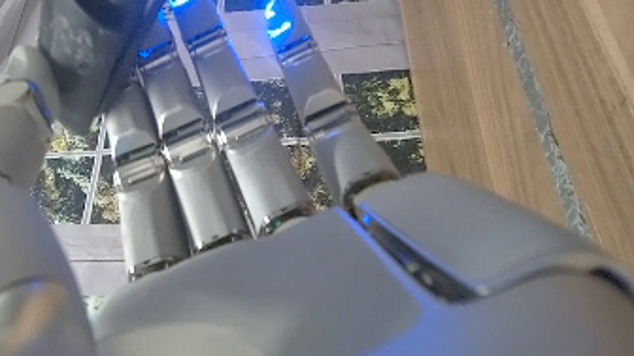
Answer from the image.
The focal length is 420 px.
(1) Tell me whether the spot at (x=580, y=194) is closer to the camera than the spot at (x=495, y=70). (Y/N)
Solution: Y
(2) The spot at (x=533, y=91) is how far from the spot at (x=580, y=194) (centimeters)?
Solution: 8.5
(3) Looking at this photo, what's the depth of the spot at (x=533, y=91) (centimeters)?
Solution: 37.4
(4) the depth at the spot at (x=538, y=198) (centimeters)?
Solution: 37.3
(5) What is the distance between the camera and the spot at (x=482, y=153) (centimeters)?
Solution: 46.6
